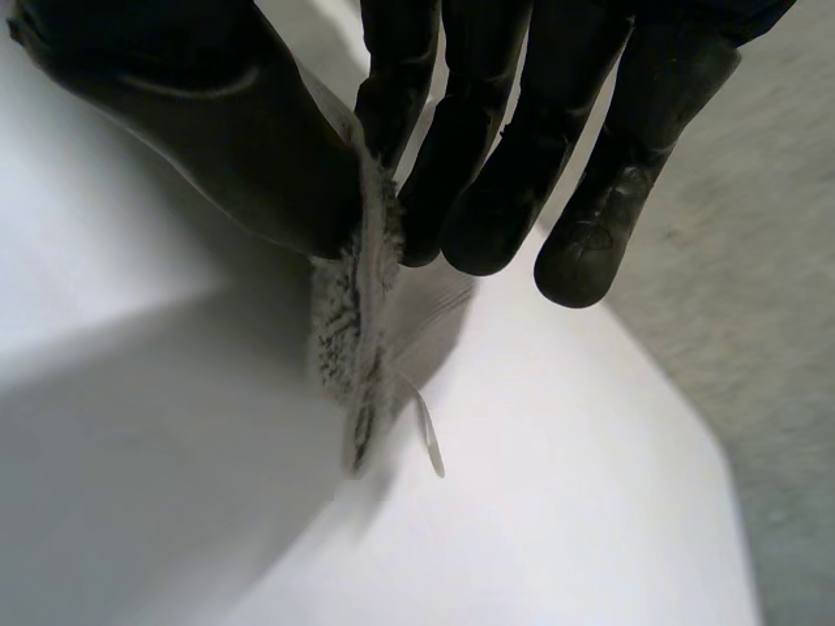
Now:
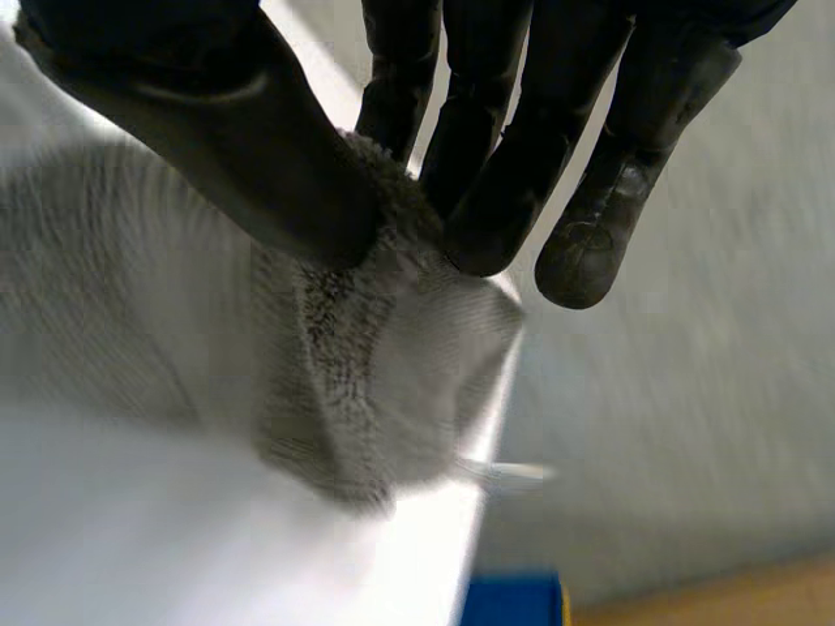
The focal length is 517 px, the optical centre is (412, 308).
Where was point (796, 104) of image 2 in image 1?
out of view
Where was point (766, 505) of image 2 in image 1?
out of view
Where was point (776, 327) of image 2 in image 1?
out of view
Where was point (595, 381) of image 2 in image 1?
[814, 548]
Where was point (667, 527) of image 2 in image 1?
out of view
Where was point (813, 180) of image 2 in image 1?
out of view
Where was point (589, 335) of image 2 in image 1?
[805, 494]
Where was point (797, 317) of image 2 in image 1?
out of view
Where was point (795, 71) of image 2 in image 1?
out of view
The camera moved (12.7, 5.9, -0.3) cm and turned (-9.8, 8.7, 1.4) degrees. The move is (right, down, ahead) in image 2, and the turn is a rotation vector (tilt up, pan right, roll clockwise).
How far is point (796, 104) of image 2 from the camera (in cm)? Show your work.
Match in image 1: out of view, so can't triangulate
Depth by eye ≈ 50.3 cm
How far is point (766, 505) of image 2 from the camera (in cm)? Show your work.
Match in image 1: out of view, so can't triangulate
Depth by eye ≈ 70.6 cm
